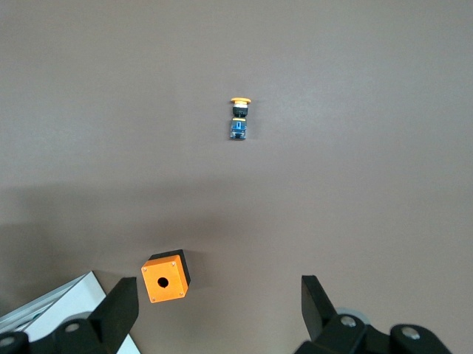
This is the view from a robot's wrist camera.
the orange box at pixel (165, 272) offset from the fingertips along pointing direction:
37.8 centimeters.
the orange box at pixel (165, 272) horizontal offset from tool tip:
Left 12.8 centimeters.
